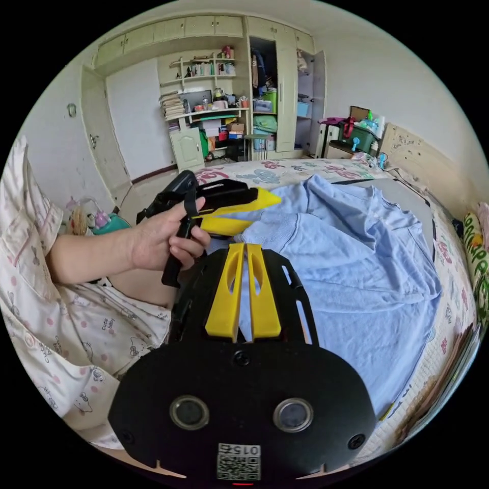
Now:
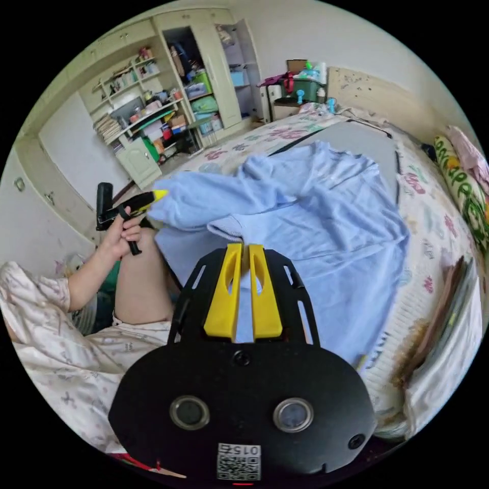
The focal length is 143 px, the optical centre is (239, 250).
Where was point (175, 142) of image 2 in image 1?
[227, 146]
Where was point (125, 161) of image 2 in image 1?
[176, 143]
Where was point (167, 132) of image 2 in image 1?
[223, 134]
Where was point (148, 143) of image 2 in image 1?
[203, 137]
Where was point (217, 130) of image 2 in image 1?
[269, 150]
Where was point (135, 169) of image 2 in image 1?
[183, 155]
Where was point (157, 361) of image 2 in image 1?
on the gripper
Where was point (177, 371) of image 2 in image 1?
on the gripper
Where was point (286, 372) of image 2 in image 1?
on the gripper
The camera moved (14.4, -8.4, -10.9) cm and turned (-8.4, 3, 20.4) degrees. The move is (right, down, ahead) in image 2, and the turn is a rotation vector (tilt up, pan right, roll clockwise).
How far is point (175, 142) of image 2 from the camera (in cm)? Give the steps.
In image 1: (227, 146)
Lens distortion: too large to triangulate
Depth ≈ 300.6 cm
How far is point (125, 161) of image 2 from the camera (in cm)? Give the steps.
In image 1: (176, 143)
Lens distortion: too large to triangulate
Depth ≈ 238.4 cm
